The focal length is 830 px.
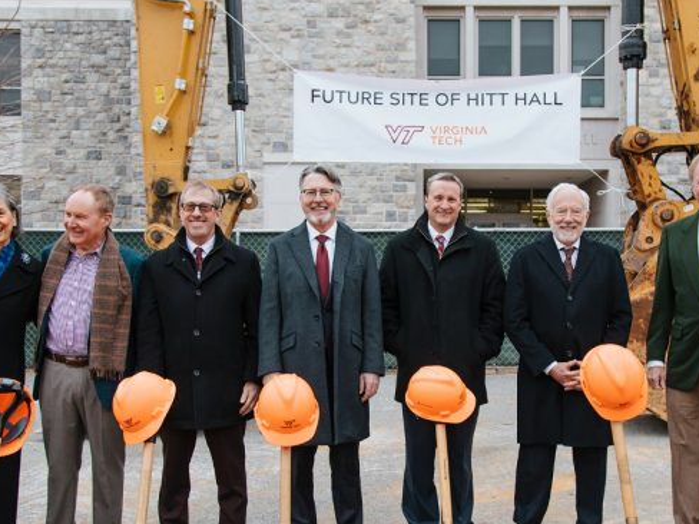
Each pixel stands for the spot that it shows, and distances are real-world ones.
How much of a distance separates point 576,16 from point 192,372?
1338 centimetres

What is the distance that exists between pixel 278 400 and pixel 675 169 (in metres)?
12.9

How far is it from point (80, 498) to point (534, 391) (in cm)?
318

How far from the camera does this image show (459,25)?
15596mm

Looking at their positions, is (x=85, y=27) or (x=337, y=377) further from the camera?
(x=85, y=27)

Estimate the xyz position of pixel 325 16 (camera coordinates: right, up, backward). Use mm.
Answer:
(-403, 4342, -14957)

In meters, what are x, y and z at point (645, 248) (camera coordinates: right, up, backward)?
(2.44, 0.11, -6.73)

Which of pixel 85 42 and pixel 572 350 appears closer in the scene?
pixel 572 350

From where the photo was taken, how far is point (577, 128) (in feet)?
29.7

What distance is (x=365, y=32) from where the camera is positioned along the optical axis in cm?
1495

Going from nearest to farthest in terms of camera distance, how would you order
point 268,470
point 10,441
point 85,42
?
point 10,441
point 268,470
point 85,42

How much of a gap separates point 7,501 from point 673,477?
327 centimetres

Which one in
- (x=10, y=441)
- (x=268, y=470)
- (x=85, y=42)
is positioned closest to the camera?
(x=10, y=441)

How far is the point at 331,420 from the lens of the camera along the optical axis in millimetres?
4061

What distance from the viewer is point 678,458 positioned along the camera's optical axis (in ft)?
13.2

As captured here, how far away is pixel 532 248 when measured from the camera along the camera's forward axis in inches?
166

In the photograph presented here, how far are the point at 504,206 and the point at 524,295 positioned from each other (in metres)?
13.1

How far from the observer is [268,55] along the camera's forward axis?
15.1 metres

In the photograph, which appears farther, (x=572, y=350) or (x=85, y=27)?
(x=85, y=27)

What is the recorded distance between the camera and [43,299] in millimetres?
4161

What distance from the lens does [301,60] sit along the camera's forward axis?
14995mm

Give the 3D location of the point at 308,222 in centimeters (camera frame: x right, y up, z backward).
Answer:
(-20, 20, -422)

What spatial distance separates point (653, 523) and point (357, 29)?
466 inches
